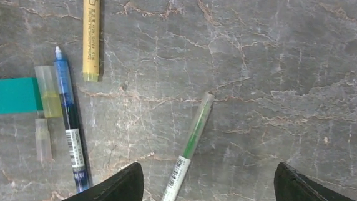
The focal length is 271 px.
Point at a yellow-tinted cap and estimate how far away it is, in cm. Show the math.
Location: (48, 91)
Endpoints: (43, 66), (54, 117)
Size in pixels = √((54 - 43)² + (117 - 66)²) = 52 px
Physical size ≈ 3.8 cm
Depth = focal length · physical size / size in pixels = 271 · 3.8 / 52 = 19.8 cm
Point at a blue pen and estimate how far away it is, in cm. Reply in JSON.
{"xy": [70, 136], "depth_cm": 20.6}
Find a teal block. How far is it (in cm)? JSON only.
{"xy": [1, 96], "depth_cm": 19.7}
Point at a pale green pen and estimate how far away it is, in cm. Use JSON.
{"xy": [182, 164], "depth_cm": 21.4}
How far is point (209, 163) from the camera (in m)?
0.220
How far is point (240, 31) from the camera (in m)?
0.207
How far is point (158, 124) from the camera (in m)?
0.215
